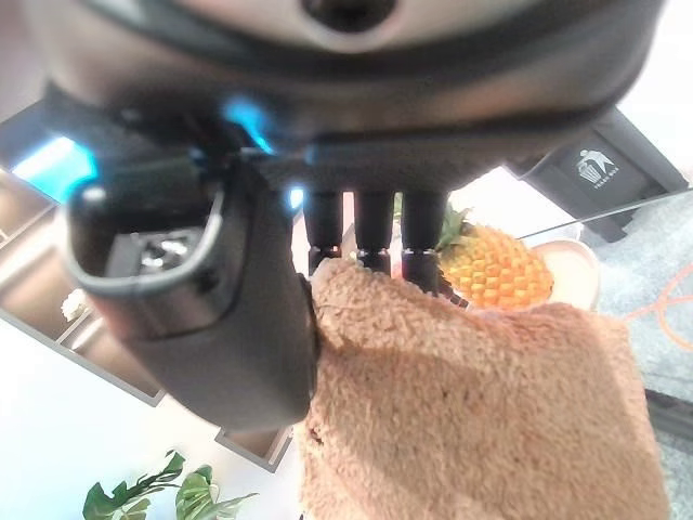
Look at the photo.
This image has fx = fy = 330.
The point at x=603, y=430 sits 3.5 in from the camera.
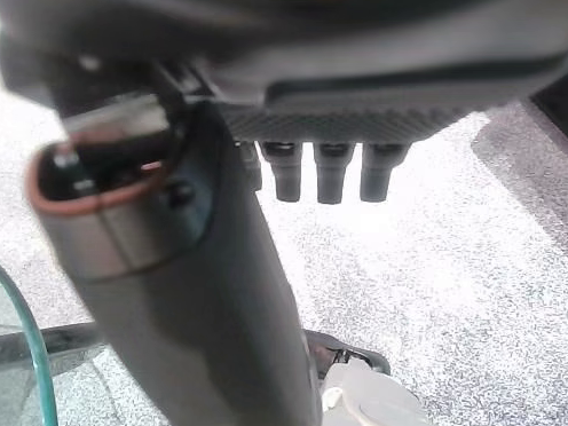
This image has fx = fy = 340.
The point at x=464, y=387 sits 21.1 in from the camera.
